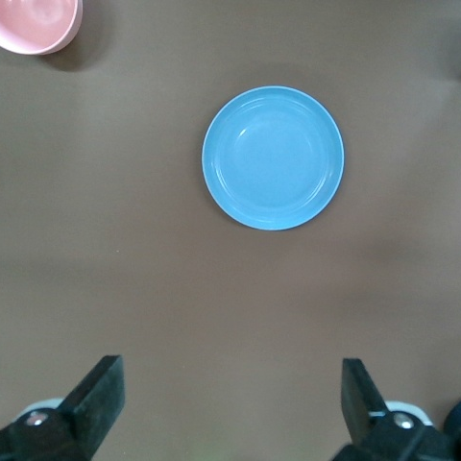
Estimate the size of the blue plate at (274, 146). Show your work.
Physical span ≈ 20.1 cm
Edges: (273, 86), (273, 230)
Span in the image = 230 − 86 = 144 px
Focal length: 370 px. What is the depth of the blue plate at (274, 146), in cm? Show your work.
Distance = focal length × physical span ÷ span in the image = 370 × 20.1 ÷ 144 = 51.6 cm
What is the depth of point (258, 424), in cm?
64.3
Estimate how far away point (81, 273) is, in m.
0.58
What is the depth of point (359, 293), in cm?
58.9
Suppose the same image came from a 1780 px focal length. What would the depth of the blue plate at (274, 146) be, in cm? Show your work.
Distance = focal length × physical span ÷ span in the image = 1780 × 20.1 ÷ 144 = 248.5 cm
